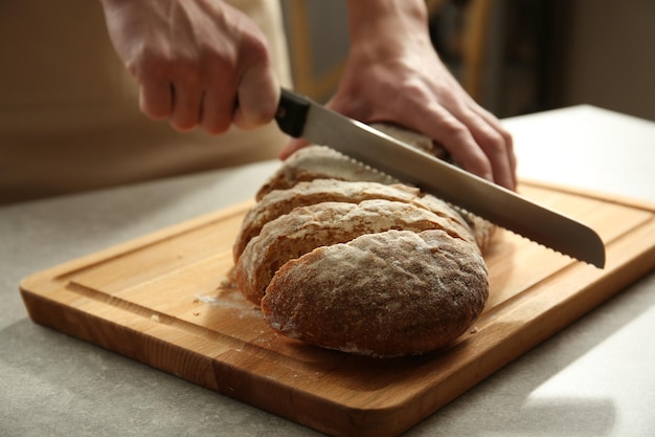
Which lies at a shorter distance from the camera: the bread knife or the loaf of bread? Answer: the loaf of bread
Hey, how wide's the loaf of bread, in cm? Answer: 13.1 centimeters
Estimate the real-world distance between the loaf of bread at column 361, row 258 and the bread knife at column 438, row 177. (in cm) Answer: 12.0 centimeters
